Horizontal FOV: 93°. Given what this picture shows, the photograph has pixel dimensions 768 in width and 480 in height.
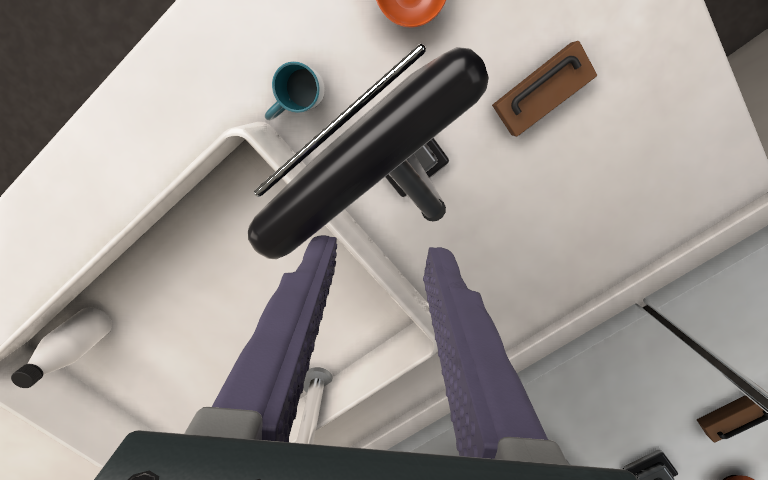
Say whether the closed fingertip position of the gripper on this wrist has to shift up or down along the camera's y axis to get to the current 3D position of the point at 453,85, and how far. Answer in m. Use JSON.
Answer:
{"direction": "up", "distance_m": 0.063}

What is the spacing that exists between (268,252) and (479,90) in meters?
0.105

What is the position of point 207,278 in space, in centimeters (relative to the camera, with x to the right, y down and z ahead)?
(-32.7, 7.1, 68.1)

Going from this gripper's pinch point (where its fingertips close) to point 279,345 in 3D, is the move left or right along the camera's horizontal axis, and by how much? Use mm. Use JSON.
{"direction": "left", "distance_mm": 25}

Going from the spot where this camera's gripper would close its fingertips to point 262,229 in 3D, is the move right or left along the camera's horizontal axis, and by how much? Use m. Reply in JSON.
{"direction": "left", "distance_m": 0.049}

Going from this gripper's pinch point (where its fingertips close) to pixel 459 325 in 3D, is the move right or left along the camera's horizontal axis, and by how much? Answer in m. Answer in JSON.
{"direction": "right", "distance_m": 0.024}

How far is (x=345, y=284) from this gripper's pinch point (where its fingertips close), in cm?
53.3

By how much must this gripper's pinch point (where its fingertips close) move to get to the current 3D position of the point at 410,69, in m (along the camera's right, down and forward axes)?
(0.041, -0.266, 0.388)

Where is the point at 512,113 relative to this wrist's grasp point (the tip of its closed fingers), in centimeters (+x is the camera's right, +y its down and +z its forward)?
(19.6, -20.0, 39.0)

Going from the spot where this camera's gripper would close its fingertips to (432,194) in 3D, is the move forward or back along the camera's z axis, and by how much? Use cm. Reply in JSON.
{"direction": "forward", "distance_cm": 14.3}

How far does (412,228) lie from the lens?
651 mm

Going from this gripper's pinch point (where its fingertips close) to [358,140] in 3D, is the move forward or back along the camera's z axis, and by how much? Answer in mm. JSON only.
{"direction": "back", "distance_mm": 28}

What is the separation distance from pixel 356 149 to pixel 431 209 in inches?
7.15

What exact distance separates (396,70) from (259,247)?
9.1 cm

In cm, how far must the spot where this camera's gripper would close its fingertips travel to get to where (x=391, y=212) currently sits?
47.5

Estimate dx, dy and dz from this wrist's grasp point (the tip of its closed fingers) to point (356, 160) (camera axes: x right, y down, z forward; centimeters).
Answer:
(-0.9, -3.9, -2.8)

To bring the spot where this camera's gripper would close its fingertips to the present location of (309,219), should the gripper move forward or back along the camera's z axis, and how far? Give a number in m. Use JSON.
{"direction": "back", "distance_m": 0.019}

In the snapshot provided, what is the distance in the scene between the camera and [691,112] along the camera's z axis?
586 mm

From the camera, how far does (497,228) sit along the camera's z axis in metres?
0.654

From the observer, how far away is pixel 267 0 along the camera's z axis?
1.705ft
